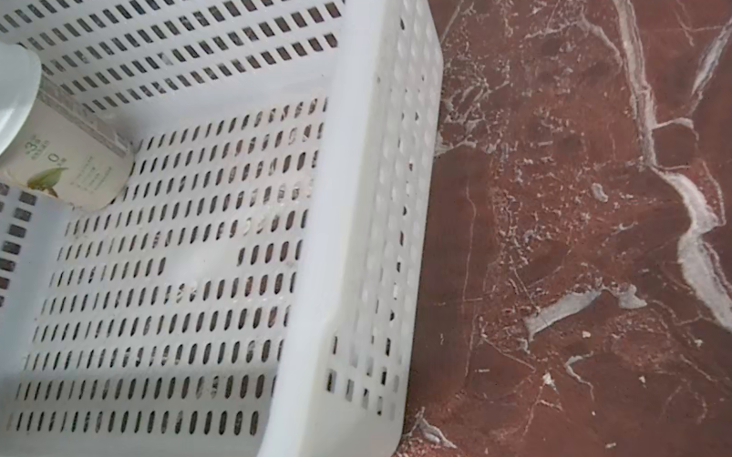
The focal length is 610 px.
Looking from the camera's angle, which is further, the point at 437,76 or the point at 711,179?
the point at 437,76

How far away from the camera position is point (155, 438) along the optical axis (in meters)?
0.331

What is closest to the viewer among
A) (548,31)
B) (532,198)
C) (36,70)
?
(532,198)

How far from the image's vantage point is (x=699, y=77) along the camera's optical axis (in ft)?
0.781

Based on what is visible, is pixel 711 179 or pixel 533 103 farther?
pixel 533 103

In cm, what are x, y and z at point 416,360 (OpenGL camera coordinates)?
(2.3, -5.3, -26.6)

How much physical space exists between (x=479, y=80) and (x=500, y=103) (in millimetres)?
19

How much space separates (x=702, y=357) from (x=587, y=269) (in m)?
0.057

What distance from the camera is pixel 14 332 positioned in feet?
1.409

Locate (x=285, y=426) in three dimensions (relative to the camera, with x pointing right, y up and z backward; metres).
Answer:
(-0.018, -0.046, -0.157)

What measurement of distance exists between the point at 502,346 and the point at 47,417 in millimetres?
270

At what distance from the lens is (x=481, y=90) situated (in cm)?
30.4

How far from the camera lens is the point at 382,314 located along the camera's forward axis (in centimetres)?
22.9

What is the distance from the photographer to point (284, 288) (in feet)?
1.049

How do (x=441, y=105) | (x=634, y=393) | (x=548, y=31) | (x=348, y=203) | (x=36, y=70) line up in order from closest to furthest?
1. (x=348, y=203)
2. (x=634, y=393)
3. (x=548, y=31)
4. (x=441, y=105)
5. (x=36, y=70)

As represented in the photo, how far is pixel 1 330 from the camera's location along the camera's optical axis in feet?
1.397

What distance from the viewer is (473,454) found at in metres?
0.234

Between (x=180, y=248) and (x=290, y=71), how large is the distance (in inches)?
4.28

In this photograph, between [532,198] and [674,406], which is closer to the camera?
[674,406]

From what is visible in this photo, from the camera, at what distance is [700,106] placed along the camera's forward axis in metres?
0.233

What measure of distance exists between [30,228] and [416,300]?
28.3cm

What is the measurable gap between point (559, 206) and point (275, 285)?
5.78 inches

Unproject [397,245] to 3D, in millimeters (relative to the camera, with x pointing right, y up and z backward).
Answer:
(14, -6, -246)
